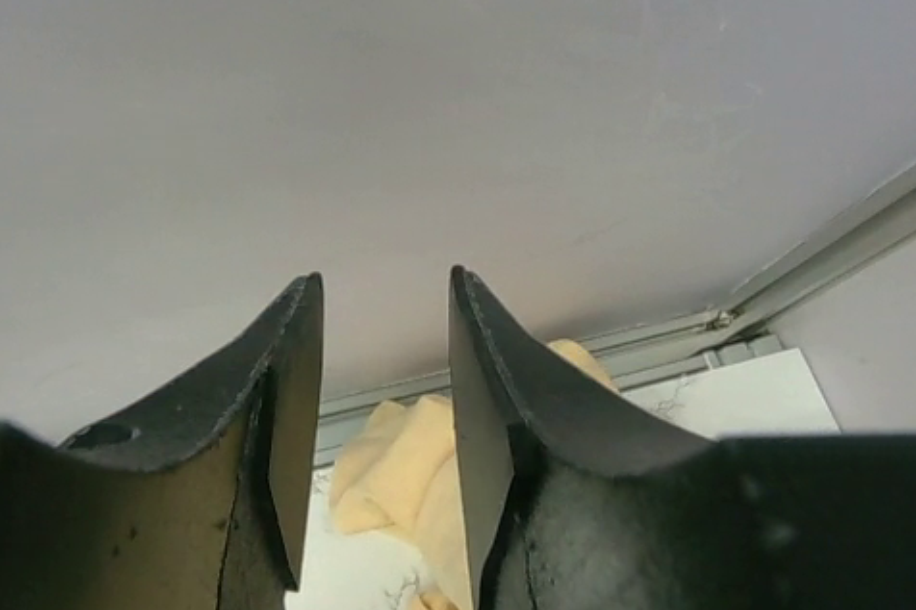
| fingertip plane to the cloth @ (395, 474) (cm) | 9 |
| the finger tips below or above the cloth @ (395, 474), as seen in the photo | above |
